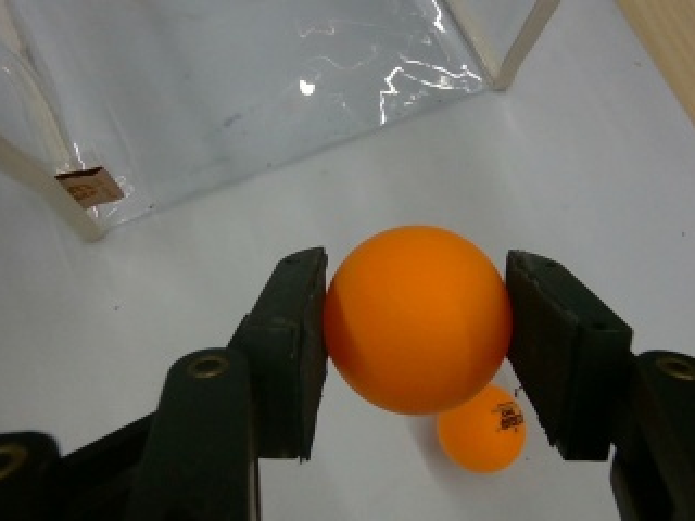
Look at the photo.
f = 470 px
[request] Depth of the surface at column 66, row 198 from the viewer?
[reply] 20.0 cm
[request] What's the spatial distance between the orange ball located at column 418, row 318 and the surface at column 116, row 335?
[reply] 19.9 cm
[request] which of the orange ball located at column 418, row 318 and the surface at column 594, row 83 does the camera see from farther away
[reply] the surface at column 594, row 83
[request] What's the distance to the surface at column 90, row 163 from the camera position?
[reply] 25.4 cm
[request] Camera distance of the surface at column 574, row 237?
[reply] 25.9 cm
